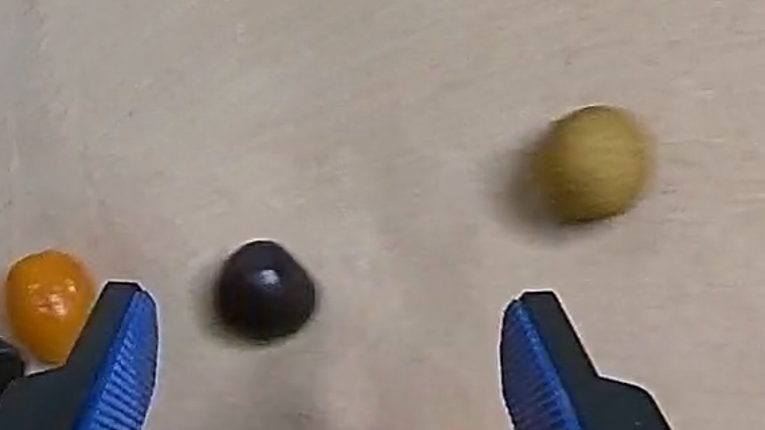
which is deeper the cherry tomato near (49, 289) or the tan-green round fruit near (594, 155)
The cherry tomato
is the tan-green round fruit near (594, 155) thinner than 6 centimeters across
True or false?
True
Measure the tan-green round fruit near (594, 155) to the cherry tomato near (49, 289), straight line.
12.7 centimeters
